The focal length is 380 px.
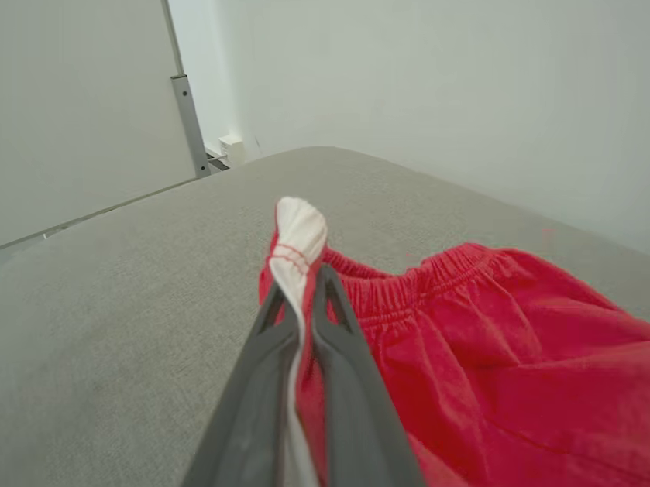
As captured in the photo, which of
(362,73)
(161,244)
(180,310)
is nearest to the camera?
(180,310)

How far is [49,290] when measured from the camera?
33.0cm

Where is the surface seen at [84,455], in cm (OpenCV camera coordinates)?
(-13.2, 11.6, 19.4)

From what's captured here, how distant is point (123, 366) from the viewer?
0.791ft

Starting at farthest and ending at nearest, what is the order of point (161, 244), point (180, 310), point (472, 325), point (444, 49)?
point (444, 49)
point (161, 244)
point (180, 310)
point (472, 325)

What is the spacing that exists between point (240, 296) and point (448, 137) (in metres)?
0.49

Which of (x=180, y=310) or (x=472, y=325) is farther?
(x=180, y=310)

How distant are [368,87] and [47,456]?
0.71m

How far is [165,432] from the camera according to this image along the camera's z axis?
19.7 cm

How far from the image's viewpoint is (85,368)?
24.6 centimetres

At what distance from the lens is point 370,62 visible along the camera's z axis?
693mm

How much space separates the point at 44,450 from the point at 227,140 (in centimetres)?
109.3

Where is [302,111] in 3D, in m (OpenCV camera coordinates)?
(-0.052, -0.310, 0.909)

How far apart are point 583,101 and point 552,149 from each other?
6.7cm

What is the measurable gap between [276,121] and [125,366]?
0.87 metres

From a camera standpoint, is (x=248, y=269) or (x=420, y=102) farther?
(x=420, y=102)

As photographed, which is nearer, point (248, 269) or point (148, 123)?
point (248, 269)

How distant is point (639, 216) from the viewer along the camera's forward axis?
1.495 ft

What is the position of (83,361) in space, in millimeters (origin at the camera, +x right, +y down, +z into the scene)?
(-167, 81, 252)

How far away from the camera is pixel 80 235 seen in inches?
16.26

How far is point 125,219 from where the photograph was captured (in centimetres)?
43.3

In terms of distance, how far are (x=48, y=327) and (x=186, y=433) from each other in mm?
178

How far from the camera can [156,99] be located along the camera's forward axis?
3.214 ft
